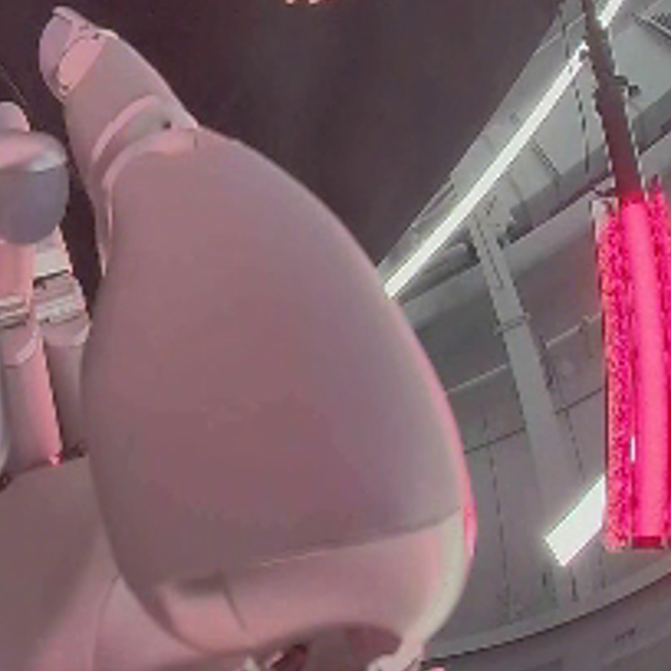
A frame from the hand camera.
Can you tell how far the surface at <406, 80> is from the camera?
38.5 inches
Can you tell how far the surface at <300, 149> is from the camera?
39.2 inches
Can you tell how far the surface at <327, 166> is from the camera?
41.3 inches
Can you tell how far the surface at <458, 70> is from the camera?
39.7 inches
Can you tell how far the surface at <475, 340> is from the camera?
119.2 inches
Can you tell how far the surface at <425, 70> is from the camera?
38.6 inches
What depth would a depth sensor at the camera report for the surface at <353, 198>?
44.7 inches
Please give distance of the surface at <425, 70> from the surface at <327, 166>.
11.6 inches
